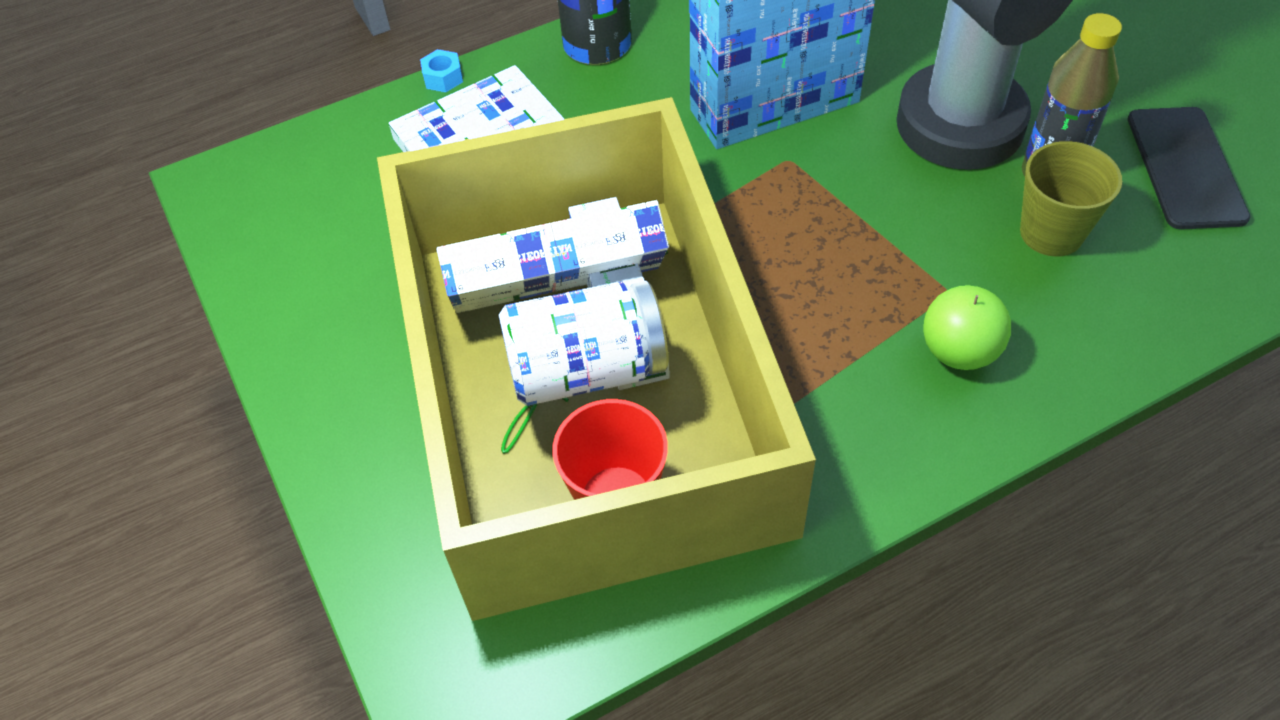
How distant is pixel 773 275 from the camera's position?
104.3 cm

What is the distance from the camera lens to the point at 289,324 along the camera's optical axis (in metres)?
1.033

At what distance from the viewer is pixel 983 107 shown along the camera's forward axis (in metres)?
1.075

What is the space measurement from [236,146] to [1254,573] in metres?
1.544

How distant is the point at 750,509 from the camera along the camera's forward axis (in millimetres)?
830

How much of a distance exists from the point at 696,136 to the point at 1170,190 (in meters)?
0.449

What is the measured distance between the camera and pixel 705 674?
5.501 ft

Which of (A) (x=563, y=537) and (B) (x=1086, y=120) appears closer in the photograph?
(A) (x=563, y=537)

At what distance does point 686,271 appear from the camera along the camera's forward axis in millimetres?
1046

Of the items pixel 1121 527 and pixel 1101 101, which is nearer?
pixel 1101 101

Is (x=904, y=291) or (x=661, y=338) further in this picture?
(x=904, y=291)

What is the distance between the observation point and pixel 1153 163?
1.093 m

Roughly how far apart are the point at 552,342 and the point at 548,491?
0.133 m

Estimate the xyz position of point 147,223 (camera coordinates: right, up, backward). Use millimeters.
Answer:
(-957, 265, -2239)

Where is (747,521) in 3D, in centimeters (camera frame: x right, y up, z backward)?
(7.9, -11.8, -84.5)

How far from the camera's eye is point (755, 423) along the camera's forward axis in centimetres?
90.2

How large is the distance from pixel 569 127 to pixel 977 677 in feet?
3.554

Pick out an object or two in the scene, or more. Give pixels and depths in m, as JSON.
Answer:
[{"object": "jar", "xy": [584, 341], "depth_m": 0.863}, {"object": "cup", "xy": [1069, 184], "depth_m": 1.046}]
